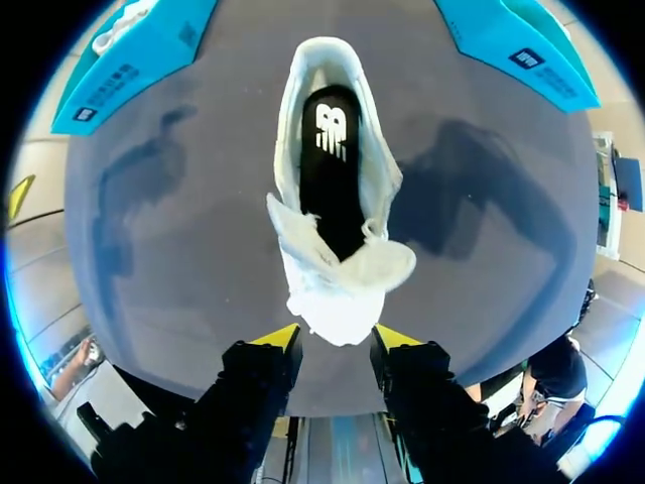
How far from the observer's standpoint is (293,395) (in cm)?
30.4

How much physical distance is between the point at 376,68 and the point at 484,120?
0.17 metres

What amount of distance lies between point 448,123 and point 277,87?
0.22m

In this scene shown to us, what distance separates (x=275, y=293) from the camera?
0.26 metres

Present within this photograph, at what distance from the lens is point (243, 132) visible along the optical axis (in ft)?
0.68

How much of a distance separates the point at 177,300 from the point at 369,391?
1.153 feet

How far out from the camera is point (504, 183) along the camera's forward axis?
0.23 meters

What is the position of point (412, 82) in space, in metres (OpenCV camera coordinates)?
(0.098, -0.213, 0.198)

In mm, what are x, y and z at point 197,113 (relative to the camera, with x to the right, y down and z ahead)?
(-185, -178, 193)

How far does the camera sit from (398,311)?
269 millimetres

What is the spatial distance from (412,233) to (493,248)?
144mm

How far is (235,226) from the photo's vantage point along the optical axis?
23.4 cm

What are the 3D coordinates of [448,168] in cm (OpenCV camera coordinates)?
(14.1, -9.9, 22.8)

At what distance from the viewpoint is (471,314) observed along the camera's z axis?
0.28 meters

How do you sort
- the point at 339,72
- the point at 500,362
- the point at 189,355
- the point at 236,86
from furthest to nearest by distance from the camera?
the point at 500,362
the point at 189,355
the point at 236,86
the point at 339,72

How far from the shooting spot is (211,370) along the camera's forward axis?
28.9 centimetres

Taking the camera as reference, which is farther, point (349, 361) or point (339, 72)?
point (349, 361)

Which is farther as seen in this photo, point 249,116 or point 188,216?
point 188,216

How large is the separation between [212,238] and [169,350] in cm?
27.1

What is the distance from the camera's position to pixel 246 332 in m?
0.27

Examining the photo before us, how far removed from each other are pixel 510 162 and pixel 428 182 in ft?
0.54

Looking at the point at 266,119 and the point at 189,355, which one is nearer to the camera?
the point at 266,119

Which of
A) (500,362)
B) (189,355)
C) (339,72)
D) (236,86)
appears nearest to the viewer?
(339,72)
